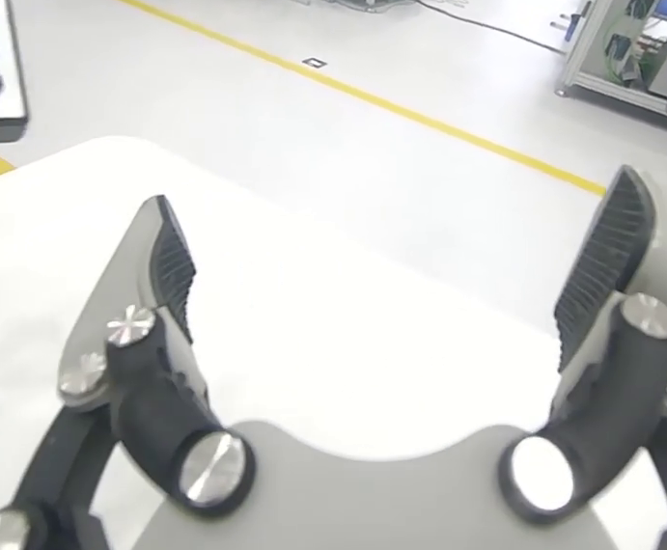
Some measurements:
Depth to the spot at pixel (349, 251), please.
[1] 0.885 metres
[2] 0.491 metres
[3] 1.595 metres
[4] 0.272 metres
2

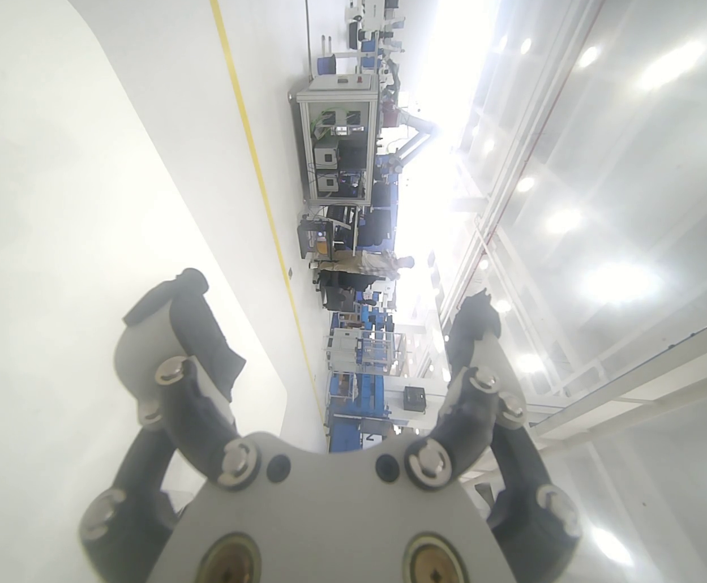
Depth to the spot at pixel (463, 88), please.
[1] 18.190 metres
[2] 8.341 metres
2

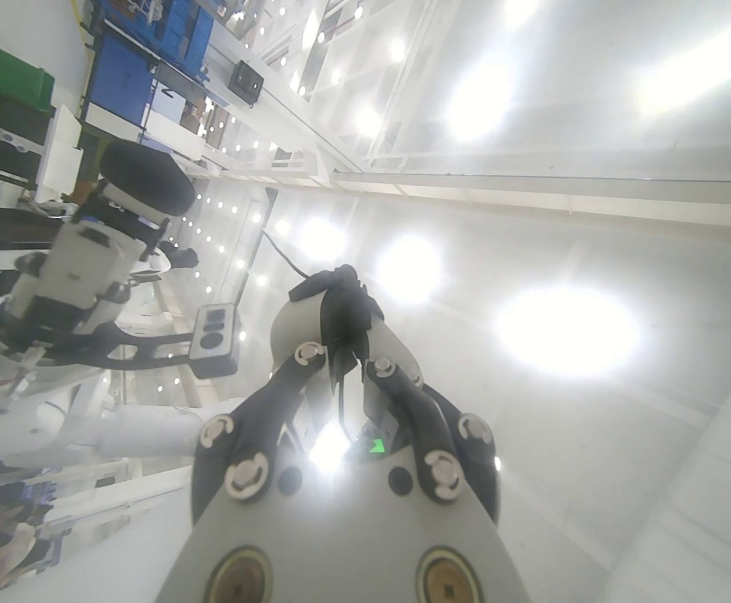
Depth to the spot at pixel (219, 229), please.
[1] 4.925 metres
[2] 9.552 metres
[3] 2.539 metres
2

